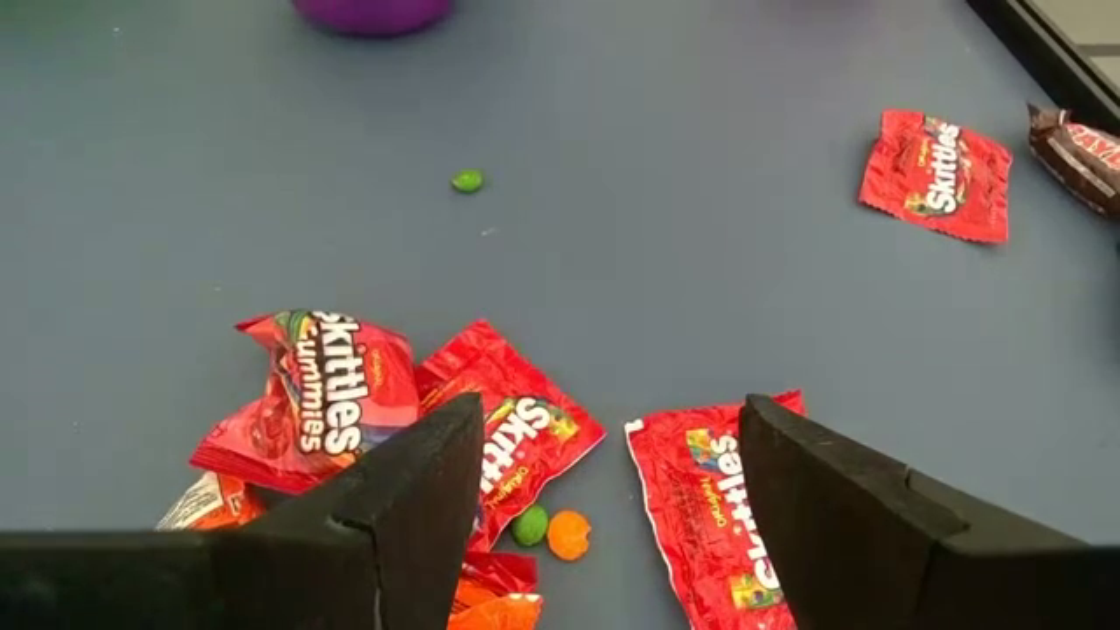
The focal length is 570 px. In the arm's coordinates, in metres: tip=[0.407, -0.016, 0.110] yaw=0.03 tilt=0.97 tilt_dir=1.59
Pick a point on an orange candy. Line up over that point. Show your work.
Orange candy: pixel (569, 527)
Going straight down, the gripper lands at: (589, 547)
Error right in the image ~ -0.007 m
Error up in the image ~ 0.006 m
Image right, in the arm's axes = (cos(yaw), sin(yaw)) = (cos(0.03), sin(0.03)) = (1.000, 0.030)
Image up, in the arm's axes = (-sin(yaw), cos(yaw)) = (-0.030, 1.000)
Move = error right * image right + error up * image up = -0.007 * (1.000, 0.030) + 0.006 * (-0.030, 1.000) = (-0.007, 0.006) m
New position = tip + move = (0.407, -0.016) + (-0.007, 0.006) = (0.400, -0.010) m
Distance to move = sqrt((-0.007)**2 + 0.006**2) = 0.009 m
Lined up before moving (within 0.02 m)? 0.009 < 0.02, so yes
